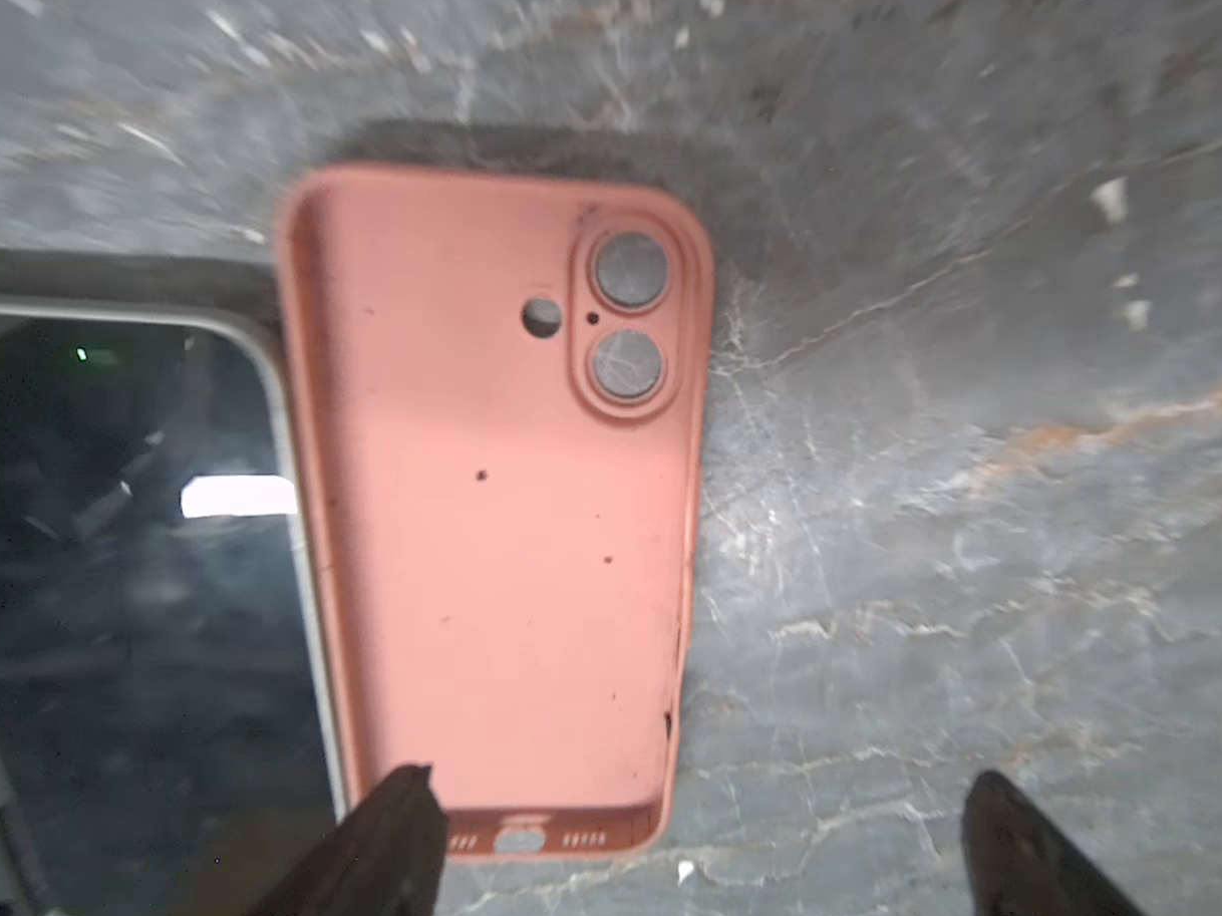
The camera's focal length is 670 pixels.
Let me know whether the pink phone case exceeds 6.7 inches in width.
A: No B: Yes
A
Check the length of the pink phone case.
A: 0.9 inches B: 6.0 inches C: 1.7 inches D: 3.2 inches
B
